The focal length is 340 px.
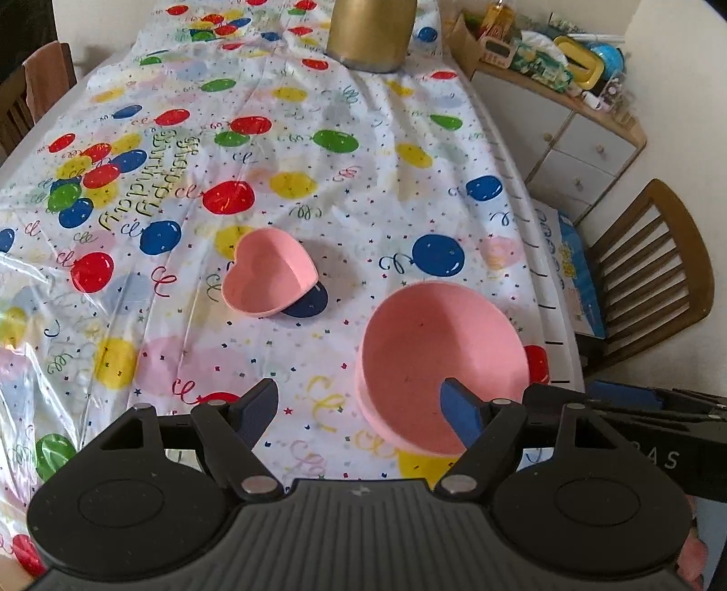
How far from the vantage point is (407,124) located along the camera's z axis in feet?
1.297

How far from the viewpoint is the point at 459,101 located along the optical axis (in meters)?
0.443

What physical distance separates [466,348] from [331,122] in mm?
308

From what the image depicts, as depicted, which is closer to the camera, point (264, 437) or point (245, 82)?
point (264, 437)

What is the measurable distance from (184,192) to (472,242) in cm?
28.5

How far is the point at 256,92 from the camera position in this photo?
38.9 cm

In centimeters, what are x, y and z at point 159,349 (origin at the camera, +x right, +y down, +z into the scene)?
(-14.6, 3.4, 21.6)

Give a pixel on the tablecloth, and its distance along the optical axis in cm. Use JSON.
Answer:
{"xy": [150, 182], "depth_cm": 28.5}

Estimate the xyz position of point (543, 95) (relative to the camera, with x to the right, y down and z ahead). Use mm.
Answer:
(425, -479, 595)

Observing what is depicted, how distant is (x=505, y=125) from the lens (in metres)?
0.682

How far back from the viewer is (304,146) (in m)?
0.344

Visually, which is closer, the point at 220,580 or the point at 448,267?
the point at 220,580

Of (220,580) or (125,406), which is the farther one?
(125,406)

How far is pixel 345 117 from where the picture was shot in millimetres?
387

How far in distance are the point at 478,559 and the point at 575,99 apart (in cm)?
98.7

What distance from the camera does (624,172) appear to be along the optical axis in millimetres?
753

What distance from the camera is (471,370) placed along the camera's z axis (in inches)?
9.43

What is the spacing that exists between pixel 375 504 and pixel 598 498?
0.045 m
